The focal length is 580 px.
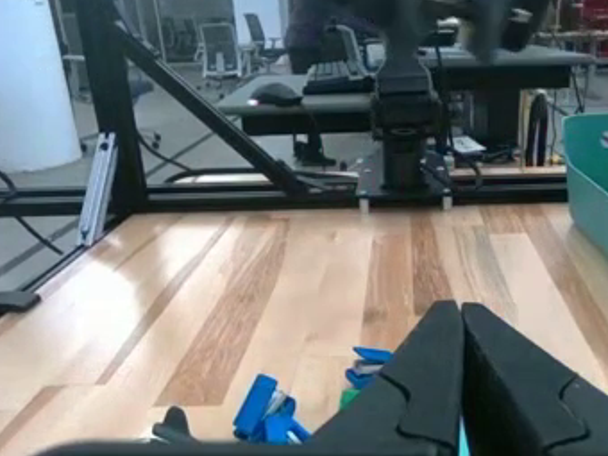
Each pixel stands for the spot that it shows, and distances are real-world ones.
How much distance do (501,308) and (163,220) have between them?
0.464m

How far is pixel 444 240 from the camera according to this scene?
0.627m

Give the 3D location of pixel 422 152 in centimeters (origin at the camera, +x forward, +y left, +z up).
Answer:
(73.7, -15.2, 9.6)

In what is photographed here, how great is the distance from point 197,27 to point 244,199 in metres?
3.850

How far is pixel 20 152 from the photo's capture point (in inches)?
122.38

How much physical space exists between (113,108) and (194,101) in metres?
0.096

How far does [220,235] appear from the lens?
0.711 meters

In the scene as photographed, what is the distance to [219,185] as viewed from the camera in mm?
845

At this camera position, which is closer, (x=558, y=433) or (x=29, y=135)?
(x=558, y=433)

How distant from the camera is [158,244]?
0.703 metres

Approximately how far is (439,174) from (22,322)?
0.478m

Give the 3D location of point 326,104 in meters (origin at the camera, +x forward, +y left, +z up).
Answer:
(1.149, -0.046, 0.240)

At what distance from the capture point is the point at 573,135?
25.36 inches

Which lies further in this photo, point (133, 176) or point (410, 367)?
point (133, 176)

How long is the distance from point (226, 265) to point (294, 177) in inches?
7.83

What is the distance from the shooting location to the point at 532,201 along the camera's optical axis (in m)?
0.722

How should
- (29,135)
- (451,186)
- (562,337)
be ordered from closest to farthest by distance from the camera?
(562,337), (451,186), (29,135)

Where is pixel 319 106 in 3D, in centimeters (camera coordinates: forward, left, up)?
(114.9, -3.2, 23.6)

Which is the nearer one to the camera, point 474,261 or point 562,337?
point 562,337

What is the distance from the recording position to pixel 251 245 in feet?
2.200

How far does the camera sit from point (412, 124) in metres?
0.711

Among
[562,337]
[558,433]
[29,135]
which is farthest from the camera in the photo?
[29,135]

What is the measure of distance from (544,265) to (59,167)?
3029 mm
